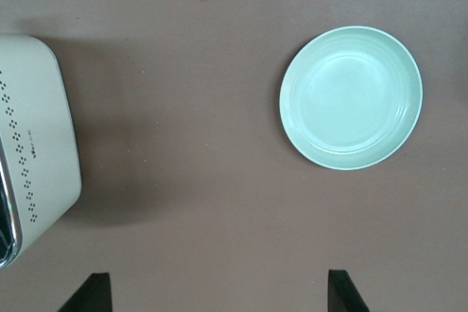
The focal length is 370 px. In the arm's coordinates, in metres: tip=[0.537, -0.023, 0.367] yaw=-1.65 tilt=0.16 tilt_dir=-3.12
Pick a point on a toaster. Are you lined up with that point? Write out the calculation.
Toaster: pixel (9, 169)
Going straight down, the gripper lands at: (233, 120)
Gap right in the image: about -0.222 m
Gap up in the image: about -0.013 m
Image right, in the arm's axes = (cos(yaw), sin(yaw)) = (cos(-1.65), sin(-1.65)) = (-0.079, -0.997)
Image up, in the arm's axes = (-sin(yaw), cos(yaw)) = (0.997, -0.079)
Move = gap right * image right + gap up * image up = -0.222 * (-0.079, -0.997) + (-0.013) * (0.997, -0.079) = (0.005, 0.222) m
Goal = tip + move = (0.537, -0.023) + (0.005, 0.222) = (0.542, 0.199) m
Distance to move = sqrt(0.005^2 + 0.222^2) = 0.222 m
Lined up (within 0.02 m)? 0.222 >= 0.02, so no
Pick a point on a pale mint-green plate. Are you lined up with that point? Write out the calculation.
Pale mint-green plate: pixel (352, 87)
Going straight down, the gripper lands at: (233, 120)
Gap right in the image: about 0.168 m
Gap up in the image: about 0.045 m
Image right, in the arm's axes = (cos(yaw), sin(yaw)) = (cos(-1.65), sin(-1.65)) = (-0.079, -0.997)
Image up, in the arm's axes = (-sin(yaw), cos(yaw)) = (0.997, -0.079)
Move = gap right * image right + gap up * image up = 0.168 * (-0.079, -0.997) + 0.045 * (0.997, -0.079) = (0.032, -0.171) m
Goal = tip + move = (0.537, -0.023) + (0.032, -0.171) = (0.569, -0.194) m
Distance to move = sqrt(0.032^2 + (-0.171)^2) = 0.174 m
Lined up (within 0.02 m)? 0.174 >= 0.02, so no
